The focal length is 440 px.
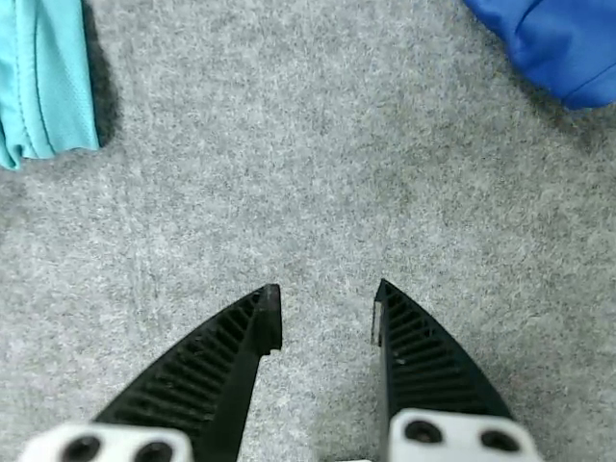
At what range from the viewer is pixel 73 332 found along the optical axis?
0.708 feet

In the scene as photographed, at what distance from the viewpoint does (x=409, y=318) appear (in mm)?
109

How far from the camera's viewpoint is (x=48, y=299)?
0.700ft

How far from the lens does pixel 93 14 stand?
19.0cm

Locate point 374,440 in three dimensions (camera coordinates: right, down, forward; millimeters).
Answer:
(38, 105, 215)

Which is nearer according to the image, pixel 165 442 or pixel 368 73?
pixel 165 442

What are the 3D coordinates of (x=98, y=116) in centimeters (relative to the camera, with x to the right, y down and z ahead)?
(-8.9, -4.9, 19.7)

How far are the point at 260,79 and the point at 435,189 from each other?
0.298 ft

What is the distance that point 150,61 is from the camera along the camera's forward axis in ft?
0.629

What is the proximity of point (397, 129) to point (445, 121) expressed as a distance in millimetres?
20

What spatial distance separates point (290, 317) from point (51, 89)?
0.141 meters

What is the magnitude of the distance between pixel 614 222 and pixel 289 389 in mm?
166

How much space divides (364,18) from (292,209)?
0.283ft

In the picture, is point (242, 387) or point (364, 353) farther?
point (364, 353)

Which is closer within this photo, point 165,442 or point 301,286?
point 165,442

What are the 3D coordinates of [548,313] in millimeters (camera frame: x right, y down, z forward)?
(114, 40, 200)

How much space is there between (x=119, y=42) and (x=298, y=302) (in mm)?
140

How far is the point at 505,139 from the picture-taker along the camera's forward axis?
189mm

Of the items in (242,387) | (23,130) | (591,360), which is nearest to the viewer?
(242,387)

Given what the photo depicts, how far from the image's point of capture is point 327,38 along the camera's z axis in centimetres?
18.6

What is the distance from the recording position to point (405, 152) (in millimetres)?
192

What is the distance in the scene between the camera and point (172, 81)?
7.59 inches

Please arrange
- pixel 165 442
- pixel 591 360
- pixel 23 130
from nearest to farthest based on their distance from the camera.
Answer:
pixel 165 442
pixel 23 130
pixel 591 360
